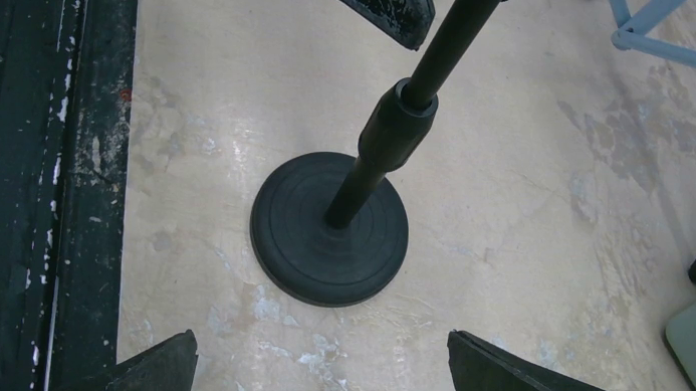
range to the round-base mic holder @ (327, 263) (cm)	28.3
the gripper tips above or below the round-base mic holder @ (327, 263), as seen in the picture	below
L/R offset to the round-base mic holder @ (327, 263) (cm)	right 0.4
